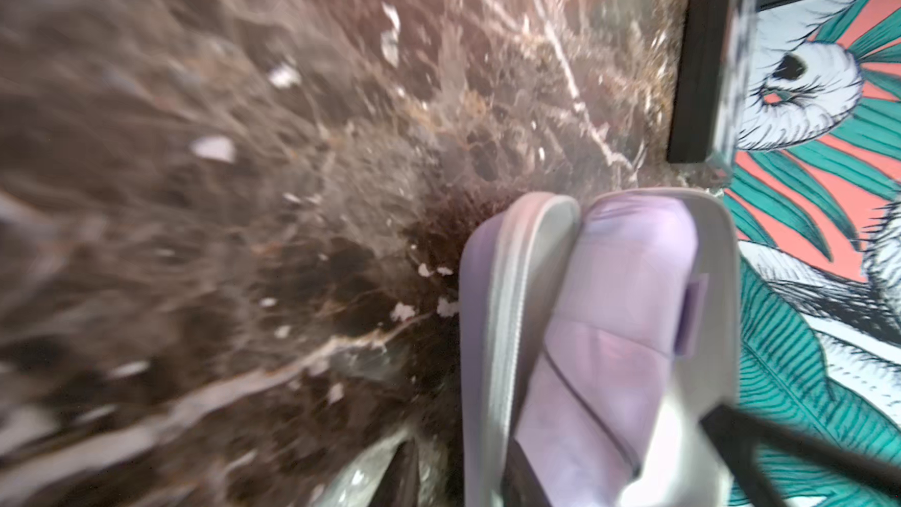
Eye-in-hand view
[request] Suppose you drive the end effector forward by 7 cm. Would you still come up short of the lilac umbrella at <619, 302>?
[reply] no
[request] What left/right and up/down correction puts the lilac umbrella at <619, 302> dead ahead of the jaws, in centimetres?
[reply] 6 cm right; 2 cm up
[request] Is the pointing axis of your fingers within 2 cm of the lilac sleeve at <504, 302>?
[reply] no
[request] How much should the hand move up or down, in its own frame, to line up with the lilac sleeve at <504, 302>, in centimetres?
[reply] 4 cm up
